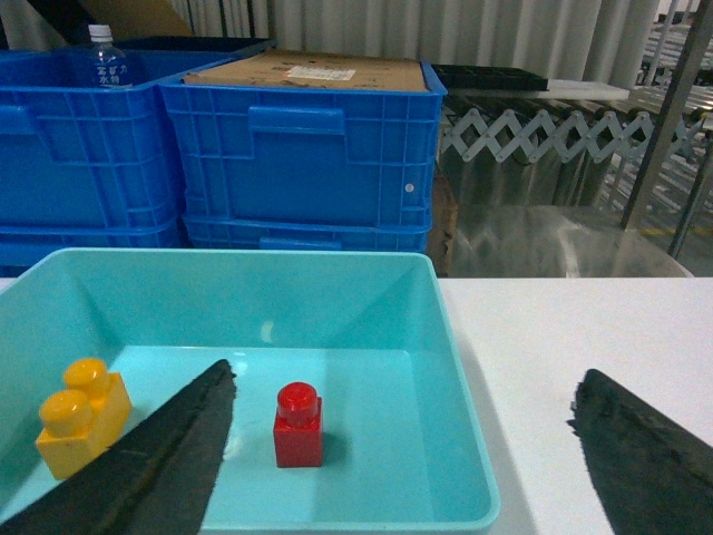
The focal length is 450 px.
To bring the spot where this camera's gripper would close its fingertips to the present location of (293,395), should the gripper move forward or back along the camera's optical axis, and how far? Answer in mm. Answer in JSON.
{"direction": "forward", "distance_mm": 187}

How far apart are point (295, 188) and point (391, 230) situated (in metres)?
0.126

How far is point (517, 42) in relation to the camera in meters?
1.778

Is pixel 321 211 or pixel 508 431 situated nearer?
pixel 508 431

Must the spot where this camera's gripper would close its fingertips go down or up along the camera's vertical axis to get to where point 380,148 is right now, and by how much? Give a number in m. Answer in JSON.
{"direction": "up", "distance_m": 0.170}

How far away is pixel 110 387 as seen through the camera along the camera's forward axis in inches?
12.28

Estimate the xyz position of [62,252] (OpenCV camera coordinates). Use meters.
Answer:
(-0.248, -0.022, 0.367)

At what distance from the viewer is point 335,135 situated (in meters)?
0.502

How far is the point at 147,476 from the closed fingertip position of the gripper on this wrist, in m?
0.054

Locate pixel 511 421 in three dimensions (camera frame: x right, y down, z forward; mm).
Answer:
(116, 112, 346)

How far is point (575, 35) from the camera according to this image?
1.762m

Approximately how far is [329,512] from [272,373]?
5.44 inches

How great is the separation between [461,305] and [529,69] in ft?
5.627

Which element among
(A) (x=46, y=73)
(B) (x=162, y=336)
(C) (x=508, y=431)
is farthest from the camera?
(A) (x=46, y=73)

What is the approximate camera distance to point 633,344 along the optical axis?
17.58 inches

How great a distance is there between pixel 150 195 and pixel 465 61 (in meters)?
1.710

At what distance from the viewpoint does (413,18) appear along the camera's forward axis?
70.41 inches

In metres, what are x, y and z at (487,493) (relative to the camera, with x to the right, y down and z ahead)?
(0.052, 0.091, 0.188)

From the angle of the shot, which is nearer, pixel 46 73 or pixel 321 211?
pixel 321 211

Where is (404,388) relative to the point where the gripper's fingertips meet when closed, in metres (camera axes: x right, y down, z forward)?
(0.026, 0.070, 0.276)

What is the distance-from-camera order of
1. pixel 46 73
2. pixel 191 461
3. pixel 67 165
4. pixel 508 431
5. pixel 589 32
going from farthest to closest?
1. pixel 589 32
2. pixel 46 73
3. pixel 67 165
4. pixel 508 431
5. pixel 191 461

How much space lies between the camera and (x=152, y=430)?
0.247 ft

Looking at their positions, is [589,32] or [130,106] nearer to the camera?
[130,106]

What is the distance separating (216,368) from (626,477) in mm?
83

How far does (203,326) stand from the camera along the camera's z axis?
1.334ft

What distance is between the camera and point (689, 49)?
0.983m

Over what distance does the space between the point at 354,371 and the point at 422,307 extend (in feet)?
0.276
